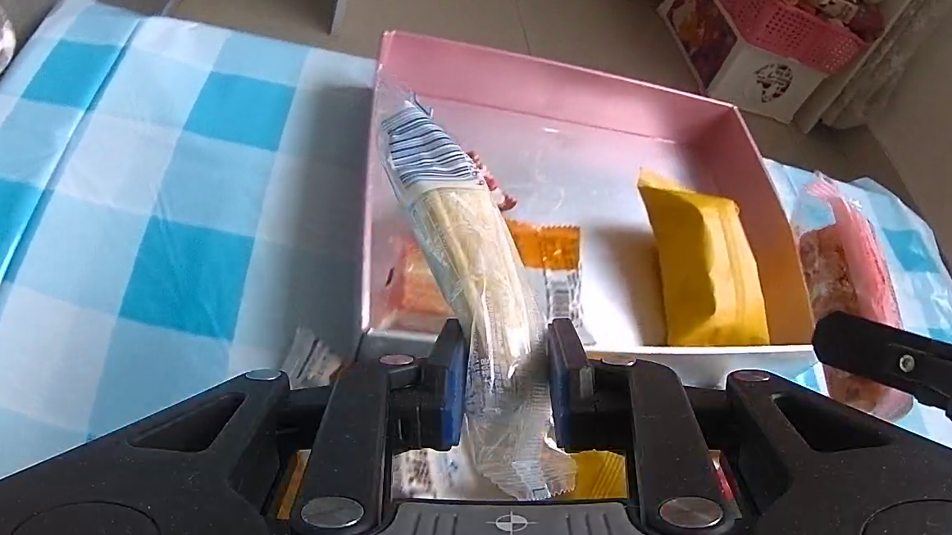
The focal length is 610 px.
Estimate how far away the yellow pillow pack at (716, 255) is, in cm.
33.5
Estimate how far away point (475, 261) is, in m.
0.129
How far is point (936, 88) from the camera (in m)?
0.979
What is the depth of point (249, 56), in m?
0.351
